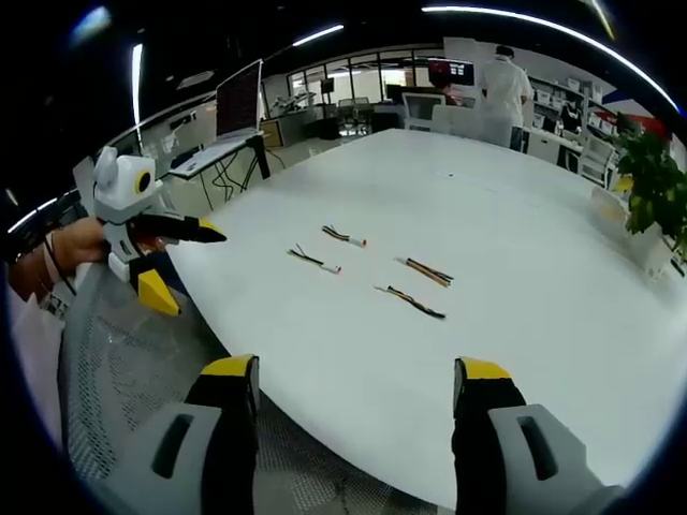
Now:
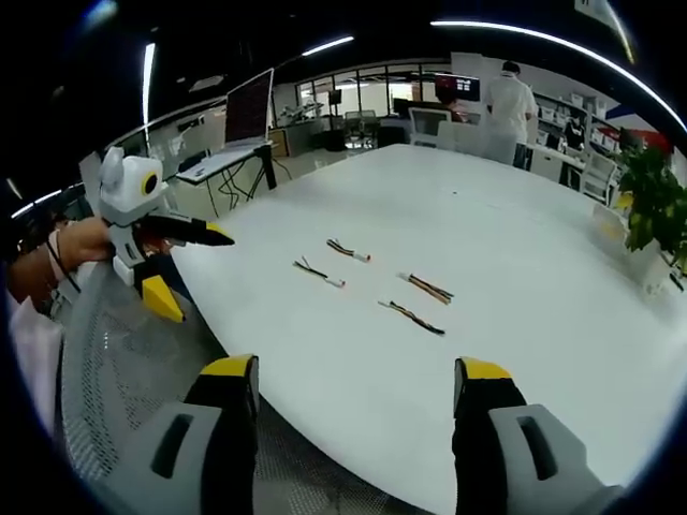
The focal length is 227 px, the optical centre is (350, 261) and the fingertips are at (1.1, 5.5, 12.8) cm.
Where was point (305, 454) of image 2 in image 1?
[307, 444]
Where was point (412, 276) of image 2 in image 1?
[410, 259]
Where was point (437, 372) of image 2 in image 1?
[437, 358]
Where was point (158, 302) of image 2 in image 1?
[154, 296]
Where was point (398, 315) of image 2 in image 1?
[397, 300]
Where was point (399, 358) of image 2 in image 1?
[398, 345]
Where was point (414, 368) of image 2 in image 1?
[414, 354]
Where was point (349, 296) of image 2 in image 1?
[345, 282]
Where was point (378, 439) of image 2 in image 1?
[378, 429]
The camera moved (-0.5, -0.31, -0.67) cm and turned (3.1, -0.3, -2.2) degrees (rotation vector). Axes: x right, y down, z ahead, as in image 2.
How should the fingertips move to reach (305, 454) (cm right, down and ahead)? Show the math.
Match in image 1: (307, 444)
Lens distortion: too large to triangulate
Estimated depth ≈ 14.5 cm
Right of the camera ≈ -4.0 cm
Down from the camera ≈ 17.2 cm
From the fingertips = (right, down, depth) - fingertips = (-4.0, 17.2, 14.5) - (1.1, 5.5, 12.8) = (-5.1, 11.7, 1.7) cm
Between the fingers? no
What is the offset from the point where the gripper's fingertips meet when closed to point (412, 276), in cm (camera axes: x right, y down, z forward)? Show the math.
Match in image 1: (410, 259)
Lens distortion: small
Without the rotation = (410, 259) rotated by (-3.1, 0.3, 2.2) degrees = (411, 274)
Shift in y = 274 - 276 = -2 px, too small to triangulate
Estimated depth ≈ 31.4 cm
Right of the camera ≈ 8.9 cm
Down from the camera ≈ 2.1 cm
From the fingertips = (right, down, depth) - fingertips = (8.9, 2.1, 31.4) - (1.1, 5.5, 12.8) = (7.8, -3.4, 18.6) cm
Between the fingers? no
